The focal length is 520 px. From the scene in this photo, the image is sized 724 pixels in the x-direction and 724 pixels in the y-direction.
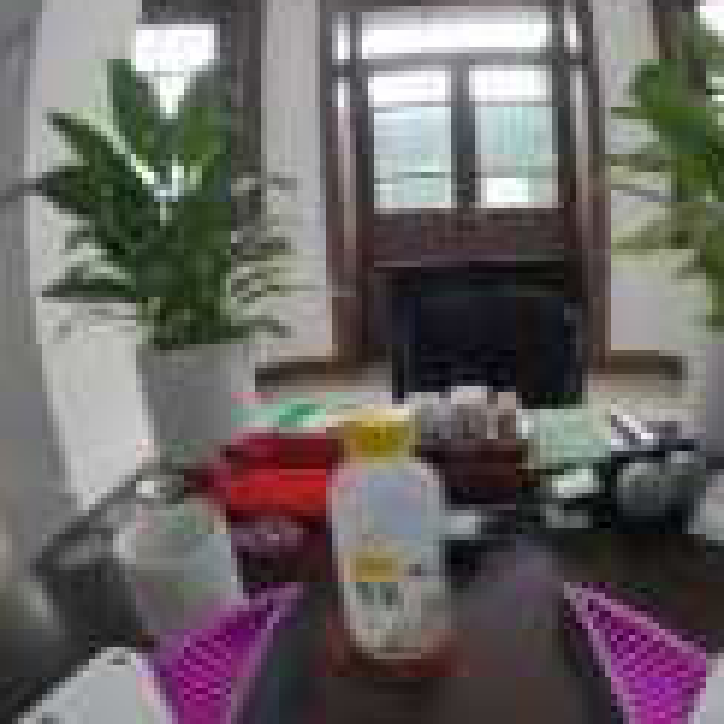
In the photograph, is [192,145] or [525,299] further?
[525,299]

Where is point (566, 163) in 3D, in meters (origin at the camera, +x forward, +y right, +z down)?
(3.695, 1.580, -1.611)

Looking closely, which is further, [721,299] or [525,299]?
[525,299]

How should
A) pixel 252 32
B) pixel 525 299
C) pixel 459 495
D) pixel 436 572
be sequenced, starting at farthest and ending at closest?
pixel 252 32
pixel 525 299
pixel 459 495
pixel 436 572

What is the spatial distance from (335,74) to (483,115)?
1.232 metres

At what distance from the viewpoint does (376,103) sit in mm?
3963

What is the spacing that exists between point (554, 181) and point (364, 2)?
2.258 metres

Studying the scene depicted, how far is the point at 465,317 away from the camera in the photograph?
3.431ft

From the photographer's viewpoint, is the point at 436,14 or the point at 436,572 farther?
the point at 436,14

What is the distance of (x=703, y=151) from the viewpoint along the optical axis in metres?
0.452

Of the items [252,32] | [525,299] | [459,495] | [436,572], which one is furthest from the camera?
[252,32]

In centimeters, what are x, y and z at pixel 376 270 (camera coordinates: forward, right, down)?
(443.8, 11.7, -79.5)

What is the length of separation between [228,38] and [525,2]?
7.968ft

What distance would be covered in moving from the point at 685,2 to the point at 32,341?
439.0 centimetres

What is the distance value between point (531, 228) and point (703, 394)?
12.381ft

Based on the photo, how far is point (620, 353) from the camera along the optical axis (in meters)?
3.625

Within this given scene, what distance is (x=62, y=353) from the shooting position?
3.918 feet

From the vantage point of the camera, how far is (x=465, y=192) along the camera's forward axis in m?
4.033

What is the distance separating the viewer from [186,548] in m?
0.398

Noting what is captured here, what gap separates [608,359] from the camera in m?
3.691

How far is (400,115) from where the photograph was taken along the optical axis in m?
3.970

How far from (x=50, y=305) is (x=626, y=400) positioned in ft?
10.488

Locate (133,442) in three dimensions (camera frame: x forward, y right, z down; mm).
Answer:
(1452, -696, 230)
